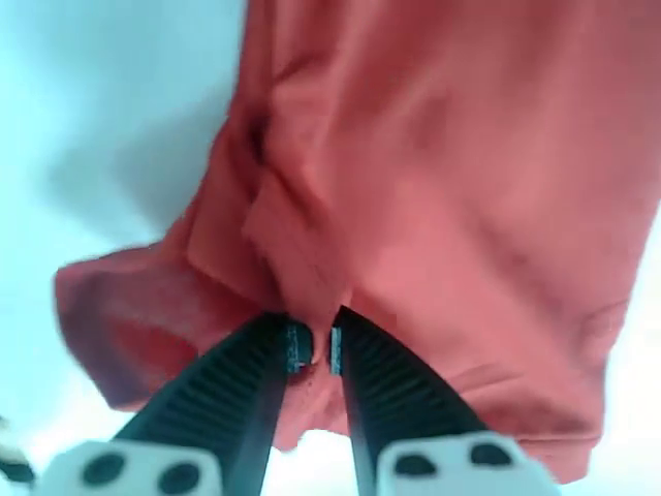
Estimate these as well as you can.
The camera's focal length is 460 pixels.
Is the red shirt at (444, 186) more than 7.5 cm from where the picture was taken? Yes.
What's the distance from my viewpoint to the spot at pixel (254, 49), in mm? Close to 138 mm.
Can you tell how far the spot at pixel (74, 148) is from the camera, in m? Estimated at 0.159 m.
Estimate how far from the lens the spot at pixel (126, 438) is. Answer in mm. It's 80 mm away.
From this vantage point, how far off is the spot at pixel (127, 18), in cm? Close to 14.0 cm.
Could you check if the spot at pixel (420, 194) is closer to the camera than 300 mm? Yes.
